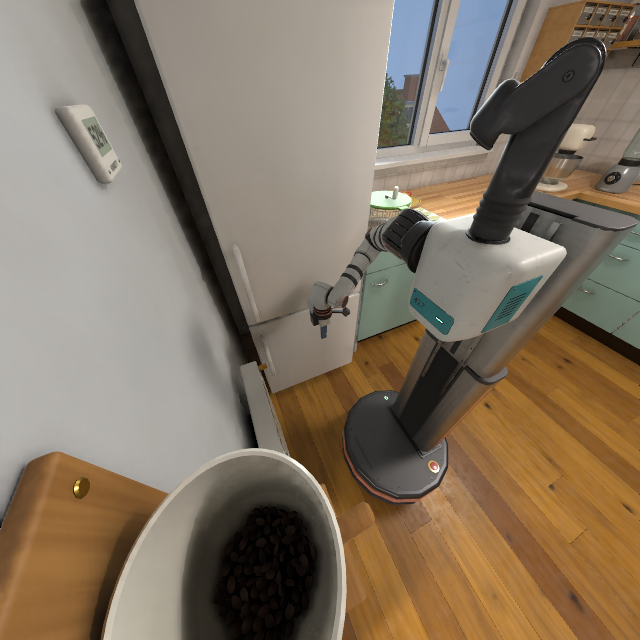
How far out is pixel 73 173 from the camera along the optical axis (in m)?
0.237

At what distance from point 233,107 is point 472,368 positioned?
948 mm

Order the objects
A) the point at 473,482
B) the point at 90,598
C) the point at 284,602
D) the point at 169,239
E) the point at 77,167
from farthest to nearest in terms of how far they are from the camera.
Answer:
1. the point at 473,482
2. the point at 169,239
3. the point at 77,167
4. the point at 284,602
5. the point at 90,598

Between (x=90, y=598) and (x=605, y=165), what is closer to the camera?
(x=90, y=598)

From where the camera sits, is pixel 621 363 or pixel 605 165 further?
pixel 605 165

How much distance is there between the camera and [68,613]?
9.6cm

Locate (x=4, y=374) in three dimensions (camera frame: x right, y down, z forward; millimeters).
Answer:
(-156, 27, 116)

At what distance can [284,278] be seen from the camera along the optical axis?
0.991 metres

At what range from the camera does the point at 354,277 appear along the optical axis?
0.757m

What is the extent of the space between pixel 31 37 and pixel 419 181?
76.81 inches

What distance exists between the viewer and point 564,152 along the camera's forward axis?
1.499m

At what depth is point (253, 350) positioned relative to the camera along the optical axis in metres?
1.852

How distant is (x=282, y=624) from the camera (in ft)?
0.523

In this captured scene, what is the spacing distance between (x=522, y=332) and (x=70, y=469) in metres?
0.706

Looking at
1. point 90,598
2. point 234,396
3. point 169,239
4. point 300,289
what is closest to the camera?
point 90,598

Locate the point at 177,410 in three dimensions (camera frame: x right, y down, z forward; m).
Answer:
(-0.180, 0.114, 0.296)

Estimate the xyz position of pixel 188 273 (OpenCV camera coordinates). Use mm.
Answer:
(-366, -129, 651)

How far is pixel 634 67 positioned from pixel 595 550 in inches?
116.28

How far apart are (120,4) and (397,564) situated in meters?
2.372

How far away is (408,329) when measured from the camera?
1.967 m

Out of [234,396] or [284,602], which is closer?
[284,602]

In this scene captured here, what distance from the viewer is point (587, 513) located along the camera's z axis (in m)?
1.106

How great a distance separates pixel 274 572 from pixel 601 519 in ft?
5.872
